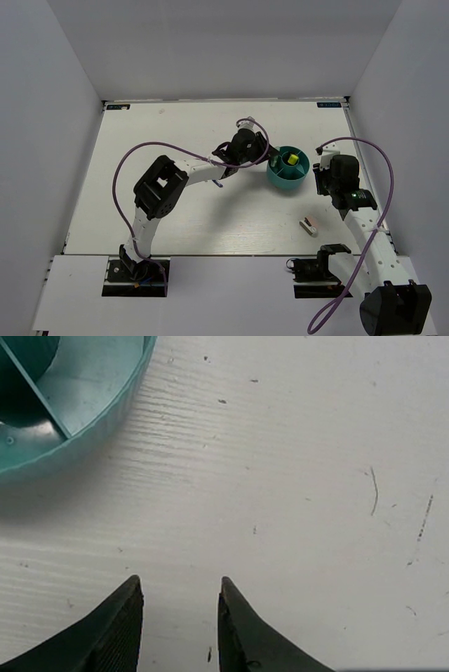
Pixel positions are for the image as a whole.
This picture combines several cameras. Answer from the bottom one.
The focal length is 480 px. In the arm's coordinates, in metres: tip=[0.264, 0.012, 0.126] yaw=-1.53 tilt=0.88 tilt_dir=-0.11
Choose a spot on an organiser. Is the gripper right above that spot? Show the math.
Organiser: pixel (87, 368)
Spot straight below the gripper: (150, 559)
Error right in the picture ~ -0.032 m
Error up in the picture ~ 0.093 m
Picture right, in the arm's axes = (cos(yaw), sin(yaw)) = (cos(-1.53), sin(-1.53)) = (0.041, -0.999)
Picture up, in the arm's axes = (-sin(yaw), cos(yaw)) = (0.999, 0.041)
Move = error right * picture right + error up * picture up = -0.032 * (0.041, -0.999) + 0.093 * (0.999, 0.041) = (0.092, 0.036) m
Target = tip + move = (0.264, 0.012) + (0.092, 0.036) = (0.356, 0.048) m
Distance to move = sqrt(0.092**2 + 0.036**2) = 0.099 m
Lined up (within 0.02 m)? 0.099 >= 0.02, so no
